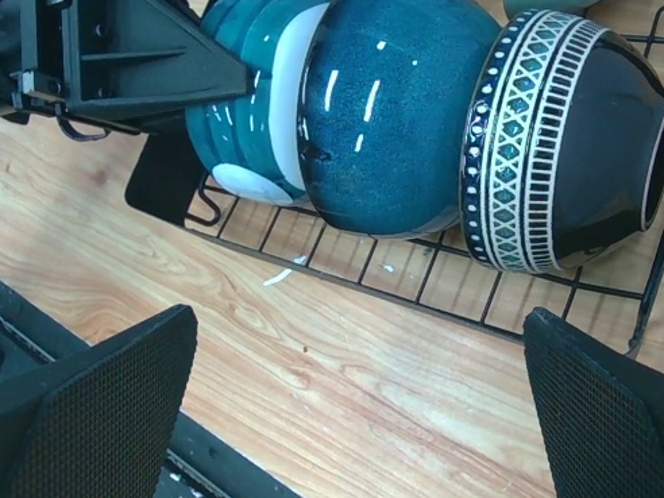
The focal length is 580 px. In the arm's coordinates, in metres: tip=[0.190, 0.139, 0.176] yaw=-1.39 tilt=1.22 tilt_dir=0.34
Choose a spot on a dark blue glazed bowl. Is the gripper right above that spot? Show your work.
Dark blue glazed bowl: at (404, 37)
Spot straight below the gripper: (505, 377)
Offset right in the image: about 0.000 m
Offset up in the image: about 0.111 m
Image right, in the arm's axes = (cos(yaw), sin(yaw)) = (cos(-1.39), sin(-1.39)) = (0.180, -0.984)
Image up, in the arm's axes = (-sin(yaw), cos(yaw)) = (0.984, 0.180)
Move = offset right * image right + offset up * image up = 0.000 * (0.180, -0.984) + 0.111 * (0.984, 0.180) = (0.109, 0.020) m
Target = tip + move = (0.190, 0.139) + (0.109, 0.020) = (0.299, 0.159) m
Length of the move = sqrt(0.109^2 + 0.020^2) = 0.111 m
Lined up (within 0.02 m)? 0.111 >= 0.02, so no
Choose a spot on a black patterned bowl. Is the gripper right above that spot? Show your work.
Black patterned bowl: at (570, 131)
Spot straight below the gripper: (505, 377)
Offset right in the image: about 0.053 m
Offset up in the image: about 0.071 m
Image right, in the arm's axes = (cos(yaw), sin(yaw)) = (cos(-1.39), sin(-1.39)) = (0.180, -0.984)
Image up, in the arm's axes = (-sin(yaw), cos(yaw)) = (0.984, 0.180)
Move = offset right * image right + offset up * image up = 0.053 * (0.180, -0.984) + 0.071 * (0.984, 0.180) = (0.079, -0.039) m
Target = tip + move = (0.190, 0.139) + (0.079, -0.039) = (0.269, 0.100) m
Length of the move = sqrt(0.079^2 + (-0.039)^2) = 0.088 m
Lined up (within 0.02 m)? 0.088 >= 0.02, so no
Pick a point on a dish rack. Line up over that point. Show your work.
Dish rack: at (420, 273)
Spot straight below the gripper: (505, 377)
Offset right in the image: about -0.044 m
Offset up in the image: about 0.059 m
Image right, in the arm's axes = (cos(yaw), sin(yaw)) = (cos(-1.39), sin(-1.39)) = (0.180, -0.984)
Image up, in the arm's axes = (-sin(yaw), cos(yaw)) = (0.984, 0.180)
Move = offset right * image right + offset up * image up = -0.044 * (0.180, -0.984) + 0.059 * (0.984, 0.180) = (0.050, 0.054) m
Target = tip + move = (0.190, 0.139) + (0.050, 0.054) = (0.240, 0.193) m
Length of the move = sqrt(0.050^2 + 0.054^2) = 0.074 m
Already lined up (within 0.02 m)? 0.074 >= 0.02, so no
